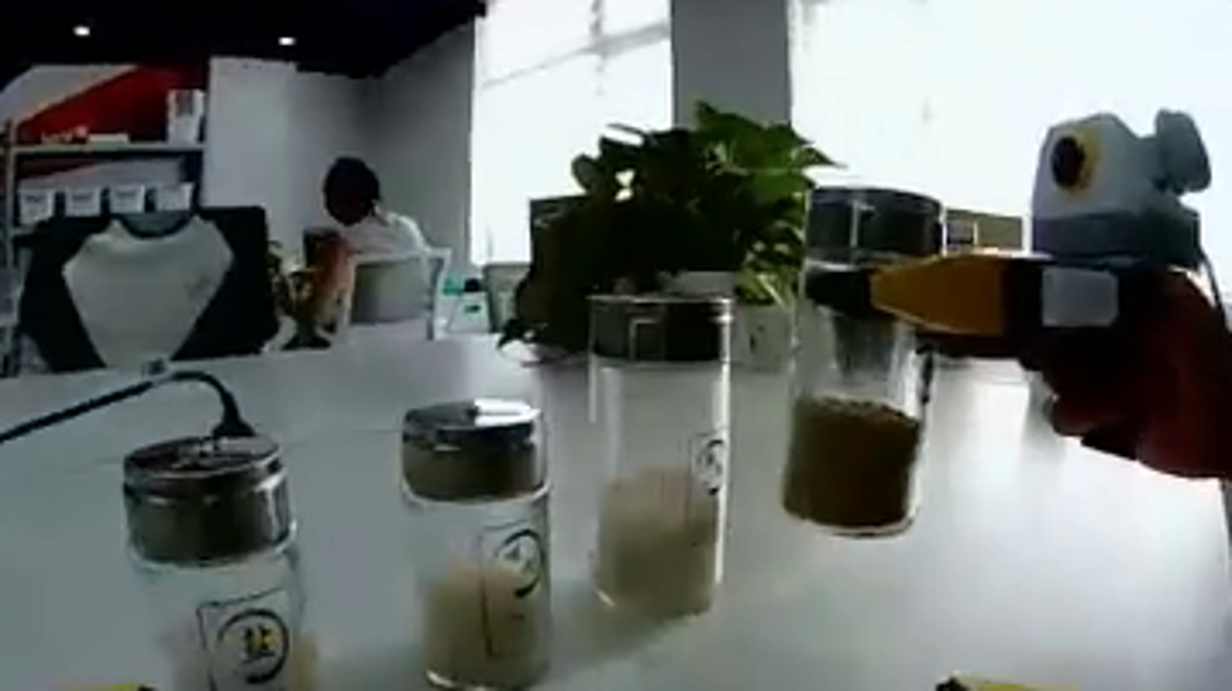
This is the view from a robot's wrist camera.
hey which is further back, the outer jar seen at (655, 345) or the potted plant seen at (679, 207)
potted plant
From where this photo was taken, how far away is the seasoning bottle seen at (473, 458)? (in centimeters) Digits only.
20.4
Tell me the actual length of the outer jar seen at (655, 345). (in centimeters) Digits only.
12.0
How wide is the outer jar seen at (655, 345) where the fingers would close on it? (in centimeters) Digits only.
4.6
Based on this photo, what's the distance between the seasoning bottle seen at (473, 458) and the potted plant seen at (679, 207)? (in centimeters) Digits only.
77.4
